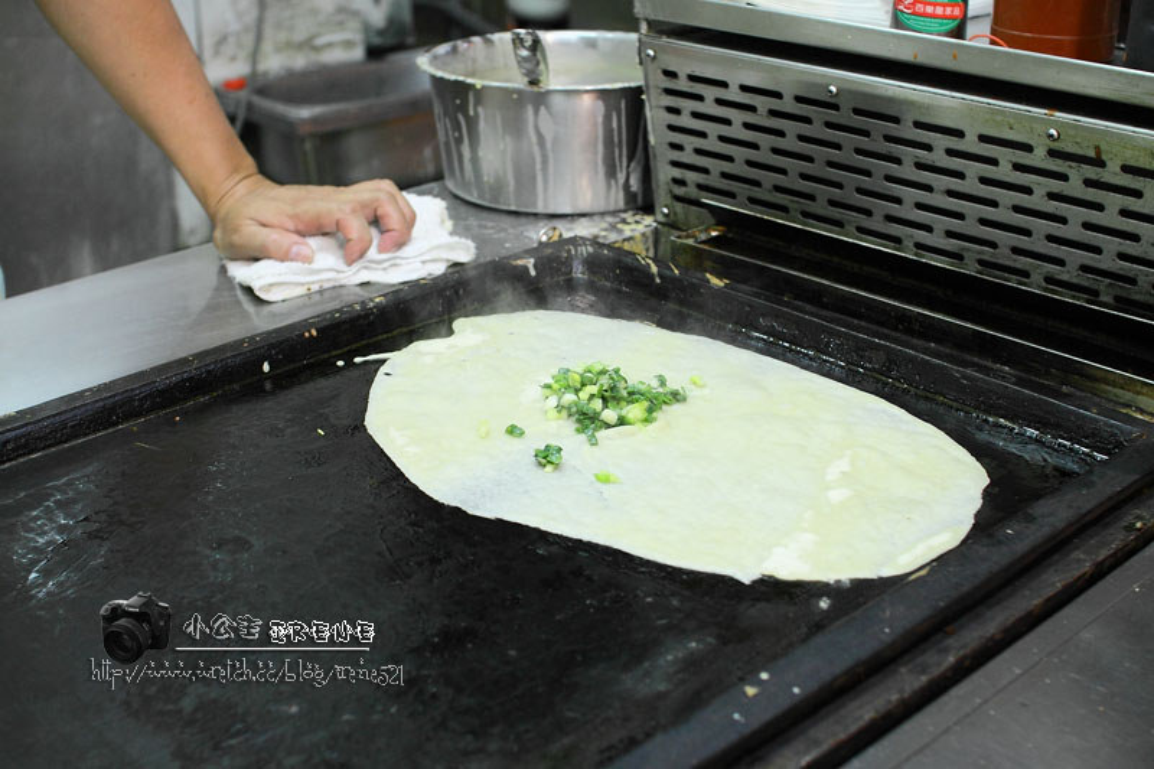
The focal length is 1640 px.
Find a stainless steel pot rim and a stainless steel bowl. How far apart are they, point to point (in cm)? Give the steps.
Stainless steel pot rim: at (524, 87), depth ≈ 127.7 cm
Stainless steel bowl: at (541, 123), depth ≈ 129.0 cm
Offset across the image ≈ 2.9 cm
Depth offset = 129.0 - 127.7 = 1.3 cm
Total distance = sqrt(offset across the image^2 + depth offset^2) = sqrt(2.9^2 + 1.3^2) = 3.2 cm
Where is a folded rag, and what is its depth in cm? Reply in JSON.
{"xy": [367, 267], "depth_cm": 124.1}
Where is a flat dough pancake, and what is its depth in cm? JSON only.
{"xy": [681, 466], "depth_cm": 102.3}
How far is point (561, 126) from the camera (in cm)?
129.1
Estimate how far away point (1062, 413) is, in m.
1.008
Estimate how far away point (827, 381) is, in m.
1.092
